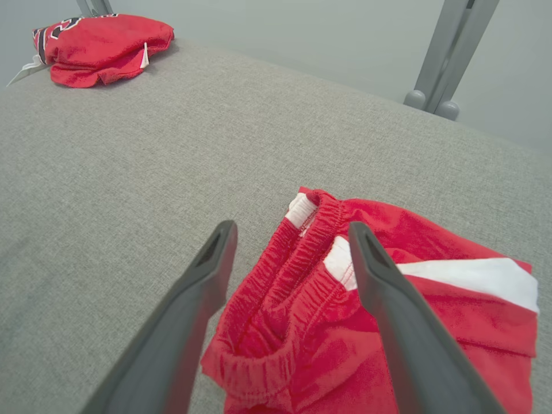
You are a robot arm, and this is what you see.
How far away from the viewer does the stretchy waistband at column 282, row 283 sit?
around 163 mm

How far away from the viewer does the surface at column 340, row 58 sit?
around 609 mm

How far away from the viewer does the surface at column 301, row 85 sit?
around 351 mm

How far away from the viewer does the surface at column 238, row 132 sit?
around 289 mm

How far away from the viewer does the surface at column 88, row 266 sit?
around 212 mm

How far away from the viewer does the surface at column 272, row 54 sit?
around 696 mm

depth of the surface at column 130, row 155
around 276 mm

